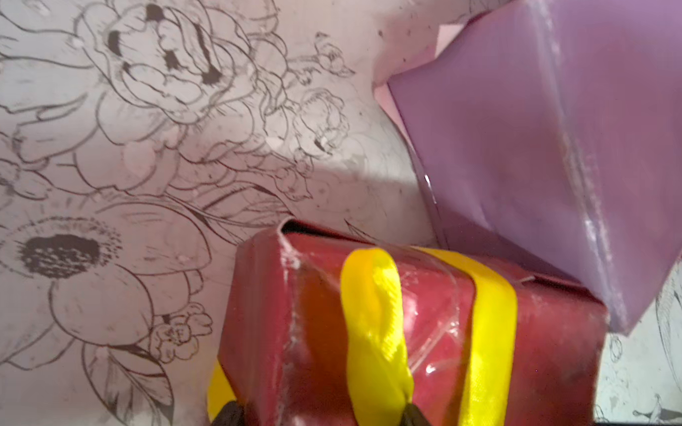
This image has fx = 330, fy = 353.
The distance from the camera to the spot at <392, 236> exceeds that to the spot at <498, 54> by 6 cm.
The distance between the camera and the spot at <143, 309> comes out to 13 cm.
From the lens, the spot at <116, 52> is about 13 cm away.
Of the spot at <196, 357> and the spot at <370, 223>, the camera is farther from the spot at <370, 223>.
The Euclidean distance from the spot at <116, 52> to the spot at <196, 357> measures 12 cm.
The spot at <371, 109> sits 18 cm from the camera.
